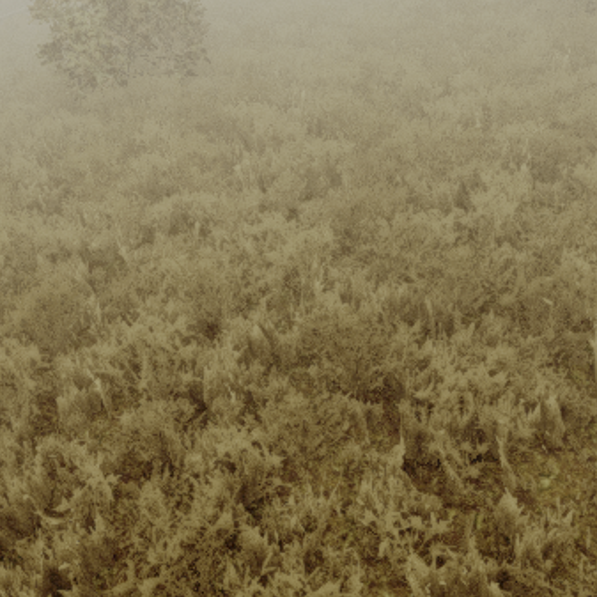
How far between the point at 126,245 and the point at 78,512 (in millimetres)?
2963

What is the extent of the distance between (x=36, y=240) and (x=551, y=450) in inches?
180

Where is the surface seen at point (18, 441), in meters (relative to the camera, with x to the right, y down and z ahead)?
(-1.84, 0.93, 3.64)

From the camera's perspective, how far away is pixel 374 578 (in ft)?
9.98

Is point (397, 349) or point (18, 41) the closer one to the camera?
point (397, 349)

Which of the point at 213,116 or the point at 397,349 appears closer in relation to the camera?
the point at 397,349

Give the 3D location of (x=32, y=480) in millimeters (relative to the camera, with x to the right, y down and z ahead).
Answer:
(-1551, 1044, 3257)

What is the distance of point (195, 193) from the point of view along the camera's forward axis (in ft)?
19.1

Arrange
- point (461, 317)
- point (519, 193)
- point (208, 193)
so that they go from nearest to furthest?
1. point (461, 317)
2. point (519, 193)
3. point (208, 193)

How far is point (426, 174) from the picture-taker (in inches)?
235

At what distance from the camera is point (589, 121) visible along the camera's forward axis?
6.74 metres

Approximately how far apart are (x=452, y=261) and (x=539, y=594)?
210cm

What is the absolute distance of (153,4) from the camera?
8.56 m

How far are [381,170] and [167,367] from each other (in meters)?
3.09

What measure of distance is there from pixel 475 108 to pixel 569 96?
1322mm

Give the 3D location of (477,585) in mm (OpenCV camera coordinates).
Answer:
(816, 1324, 2899)

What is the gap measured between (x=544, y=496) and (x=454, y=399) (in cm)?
69

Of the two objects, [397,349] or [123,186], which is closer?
[397,349]

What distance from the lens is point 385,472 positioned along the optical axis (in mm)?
3364

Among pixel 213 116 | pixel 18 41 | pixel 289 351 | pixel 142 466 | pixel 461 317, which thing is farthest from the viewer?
pixel 18 41

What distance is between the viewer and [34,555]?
2.82 meters

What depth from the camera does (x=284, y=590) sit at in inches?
93.4

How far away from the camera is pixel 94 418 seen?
396 centimetres
